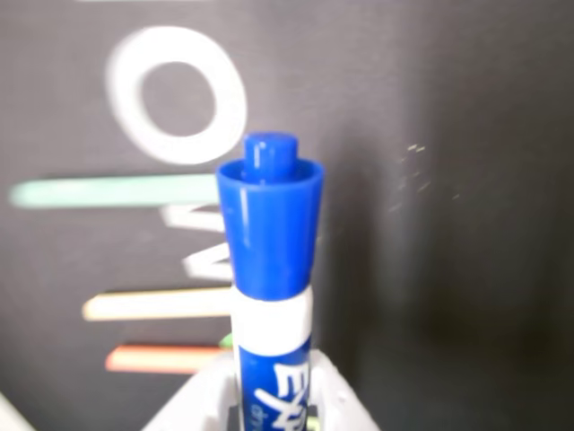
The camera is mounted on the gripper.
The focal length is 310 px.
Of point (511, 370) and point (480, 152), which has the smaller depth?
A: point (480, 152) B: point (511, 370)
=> A: point (480, 152)
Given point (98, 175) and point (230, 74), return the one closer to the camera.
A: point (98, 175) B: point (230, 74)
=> B: point (230, 74)
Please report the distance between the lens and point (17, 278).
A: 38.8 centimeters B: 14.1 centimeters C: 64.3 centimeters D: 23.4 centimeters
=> B: 14.1 centimeters
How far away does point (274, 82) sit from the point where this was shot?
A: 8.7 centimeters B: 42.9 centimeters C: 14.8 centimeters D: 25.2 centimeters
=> A: 8.7 centimeters
